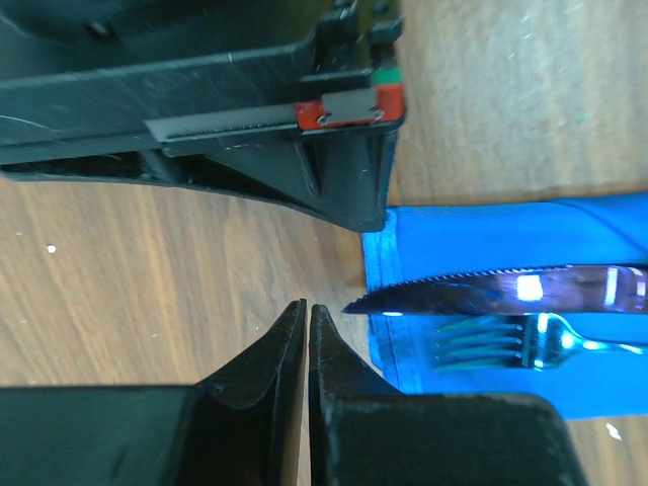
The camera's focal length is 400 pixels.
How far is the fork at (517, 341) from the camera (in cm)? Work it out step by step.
Actual size ~ 6.6 cm
Endpoints: (436, 341), (613, 341)
Apparent size = 613 - 436 = 177 px
Distance from the camera = focal length * actual size / apparent size = 400 * 6.6 / 177 = 14.9 cm
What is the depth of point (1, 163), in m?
0.092
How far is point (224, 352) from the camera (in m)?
0.200
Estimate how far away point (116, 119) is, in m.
0.070
